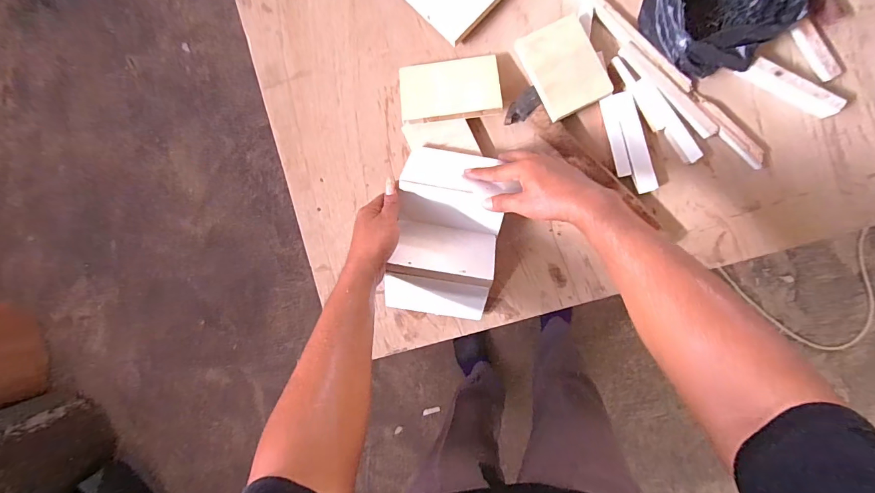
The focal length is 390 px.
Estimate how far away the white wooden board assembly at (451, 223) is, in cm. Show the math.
Opposite edges: (459, 152), (434, 314)
Real size ~ 23.3 cm
Size in the image = sqrt((459 - 434)**2 + (314 - 152)**2) = 164 px
Depth = focal length * real size / size in the image = 390 * 23.3 / 164 = 55.4 cm
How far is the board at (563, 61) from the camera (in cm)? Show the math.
Opposite edges: (541, 27), (585, 107)
Real size ~ 12.9 cm
Size in the image = sqrt((585 - 541)**2 + (107 - 27)**2) = 91 px
Depth = focal length * real size / size in the image = 390 * 12.9 / 91 = 55.3 cm
